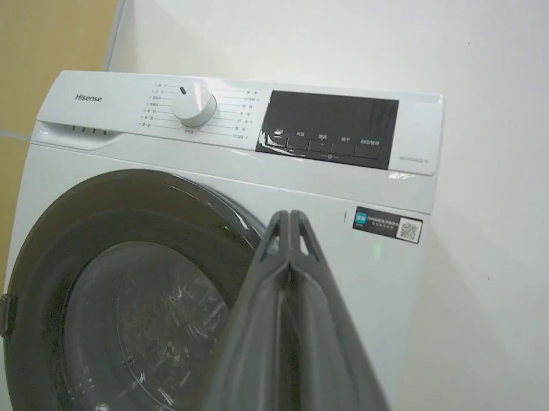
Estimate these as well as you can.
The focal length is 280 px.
Could you check if the machine located at 206,165 is closer to the camera than 50 centimeters? Answer: yes
i need the depth for the spot at pixel 339,155
Use centimetres. Round it. Just the number. Answer: 31
Estimate depth: the spot at pixel 176,28. Use centimetres. Round it. Just the number. Answer: 101
Depth of the spot at pixel 19,84 from the viewer? Use centimetres. Round it. Just the number. Answer: 84
